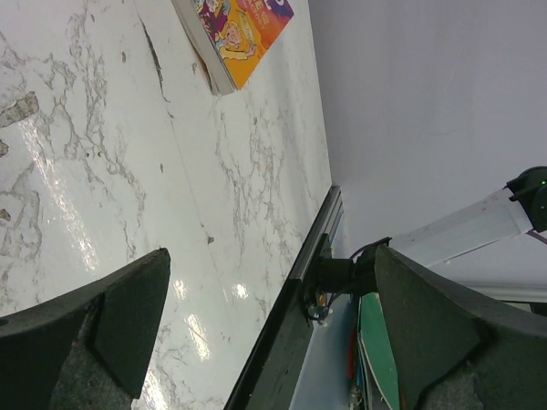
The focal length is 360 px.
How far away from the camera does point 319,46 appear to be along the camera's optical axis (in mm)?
761

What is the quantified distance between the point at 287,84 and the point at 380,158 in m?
0.37

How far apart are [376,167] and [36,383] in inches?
32.98

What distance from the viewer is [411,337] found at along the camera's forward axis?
10.7cm

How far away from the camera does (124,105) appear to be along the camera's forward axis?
23.6 cm

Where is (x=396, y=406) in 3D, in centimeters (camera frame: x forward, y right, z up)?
(87.0, 30.4, -50.1)

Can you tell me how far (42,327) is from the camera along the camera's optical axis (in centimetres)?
7.1

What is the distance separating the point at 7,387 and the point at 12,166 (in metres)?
0.14

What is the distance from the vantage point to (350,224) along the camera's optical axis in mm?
935

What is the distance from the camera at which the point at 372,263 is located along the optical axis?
584mm

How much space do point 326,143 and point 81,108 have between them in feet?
2.29

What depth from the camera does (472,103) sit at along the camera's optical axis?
0.72 meters

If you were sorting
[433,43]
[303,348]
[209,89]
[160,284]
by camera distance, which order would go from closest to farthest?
1. [160,284]
2. [209,89]
3. [303,348]
4. [433,43]

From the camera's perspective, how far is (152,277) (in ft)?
0.42

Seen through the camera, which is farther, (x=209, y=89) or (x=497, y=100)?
(x=497, y=100)

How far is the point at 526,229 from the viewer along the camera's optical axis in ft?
1.57

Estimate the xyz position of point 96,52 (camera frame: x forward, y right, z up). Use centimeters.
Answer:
(21.6, -10.7, 9.2)

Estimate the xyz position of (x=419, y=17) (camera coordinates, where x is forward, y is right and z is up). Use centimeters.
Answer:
(68.5, 28.1, 36.1)

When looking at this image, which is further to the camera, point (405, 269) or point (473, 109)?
point (473, 109)

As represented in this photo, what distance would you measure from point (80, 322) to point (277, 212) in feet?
1.36

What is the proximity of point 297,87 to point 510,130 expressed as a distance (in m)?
0.46

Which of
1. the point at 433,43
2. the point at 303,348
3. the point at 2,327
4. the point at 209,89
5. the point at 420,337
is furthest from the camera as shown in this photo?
the point at 433,43

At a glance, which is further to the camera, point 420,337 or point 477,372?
point 420,337
